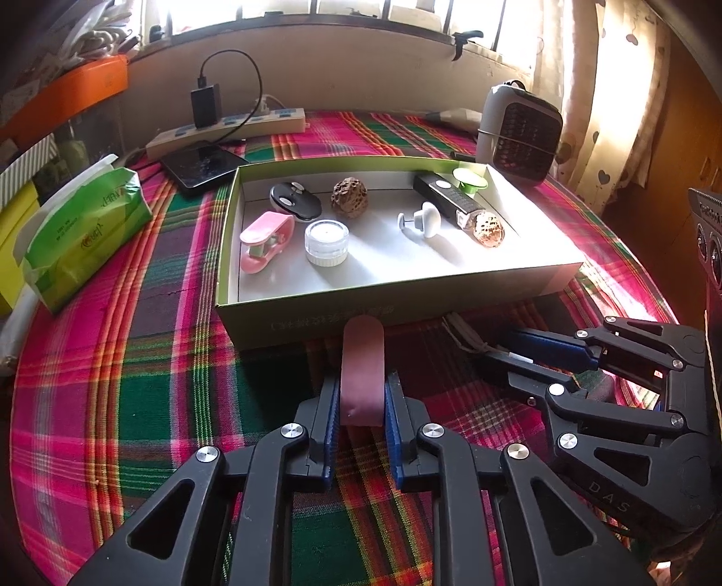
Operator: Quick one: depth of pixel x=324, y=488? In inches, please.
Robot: About 2.5 in.
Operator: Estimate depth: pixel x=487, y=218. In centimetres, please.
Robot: The depth is 20.8 cm.
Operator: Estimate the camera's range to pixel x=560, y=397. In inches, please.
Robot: 3.8 in.
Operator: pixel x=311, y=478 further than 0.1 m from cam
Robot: no
